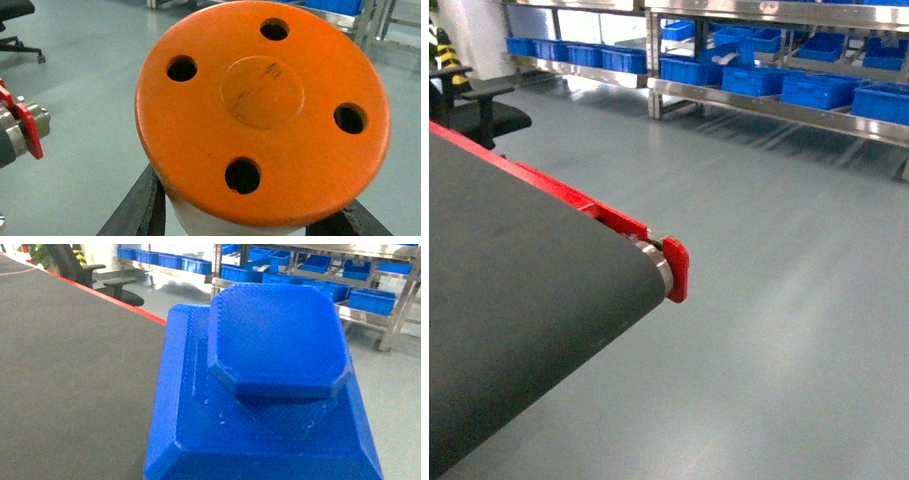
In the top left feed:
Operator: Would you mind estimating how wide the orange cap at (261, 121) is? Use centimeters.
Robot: approximately 4.7 centimetres
